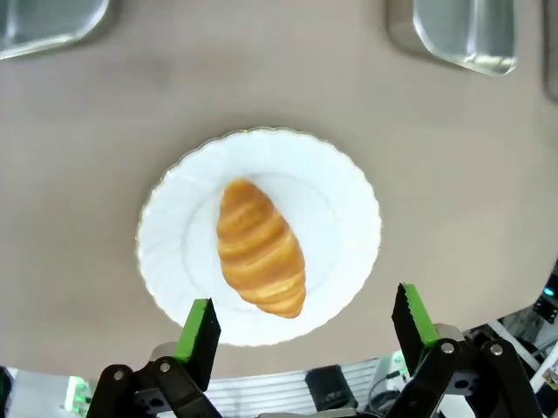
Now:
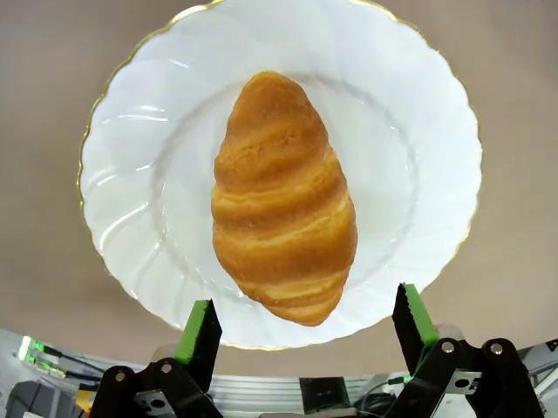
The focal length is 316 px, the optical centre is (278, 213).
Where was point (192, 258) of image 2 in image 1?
[210, 287]
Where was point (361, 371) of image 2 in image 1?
[345, 356]
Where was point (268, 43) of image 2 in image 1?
[233, 162]
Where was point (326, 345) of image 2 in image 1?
[309, 335]
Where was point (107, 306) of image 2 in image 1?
[154, 335]
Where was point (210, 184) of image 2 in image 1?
[215, 241]
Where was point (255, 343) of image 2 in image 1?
[260, 340]
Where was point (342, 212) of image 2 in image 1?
[289, 243]
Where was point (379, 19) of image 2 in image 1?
[288, 135]
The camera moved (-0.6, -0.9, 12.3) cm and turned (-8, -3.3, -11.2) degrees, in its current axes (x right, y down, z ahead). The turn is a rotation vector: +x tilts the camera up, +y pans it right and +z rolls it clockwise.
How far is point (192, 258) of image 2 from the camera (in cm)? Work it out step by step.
Match in image 1: (210, 287)
Lens distortion: small
Corrected for the turn = (210, 287) rotated by (8, 3.3, 11.2) degrees = (221, 229)
Disparity in x = 221 - 192 = 29 px
Pixels from centre = 221 - 278 = -57 px
Depth = (focal length * move right - pixels from centre * move ahead) / disparity = (316 * (-0.6) - (-57) * 12.3) / 29 = (-189.6 - (-701.1)) / 29 = 511.5 / 29 = 17.6 cm
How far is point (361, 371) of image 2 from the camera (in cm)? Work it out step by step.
Match in image 1: (345, 356)
Lens distortion: too large to triangulate
Depth ~ 29.7 cm
